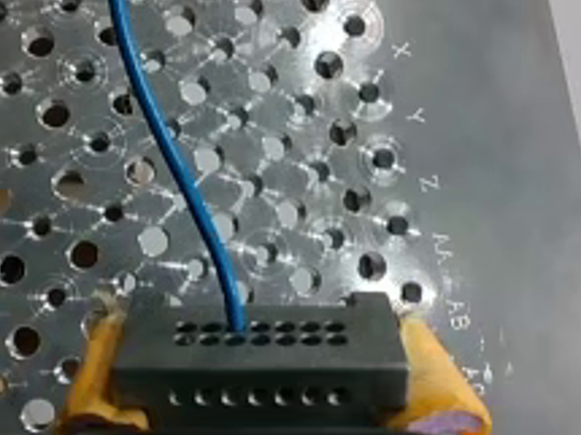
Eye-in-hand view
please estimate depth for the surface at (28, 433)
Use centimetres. That's 21.5 centimetres.
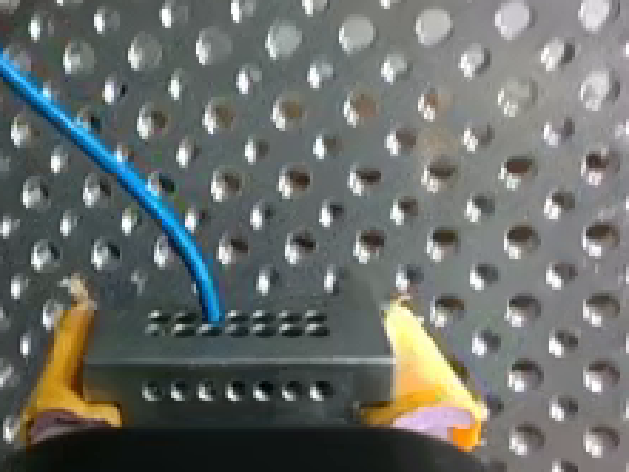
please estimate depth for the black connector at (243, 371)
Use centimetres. That's 11.5 centimetres.
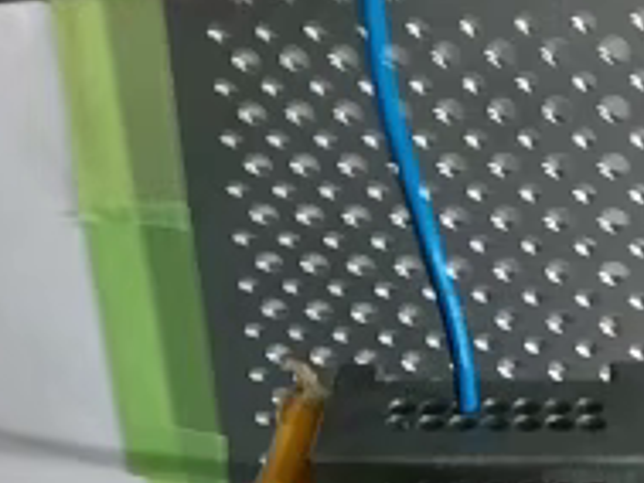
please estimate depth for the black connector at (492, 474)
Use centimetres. That's 11.0 centimetres.
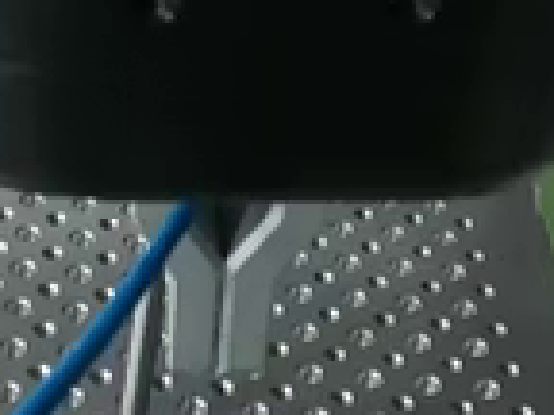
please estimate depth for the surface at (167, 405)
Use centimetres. That's 36.8 centimetres.
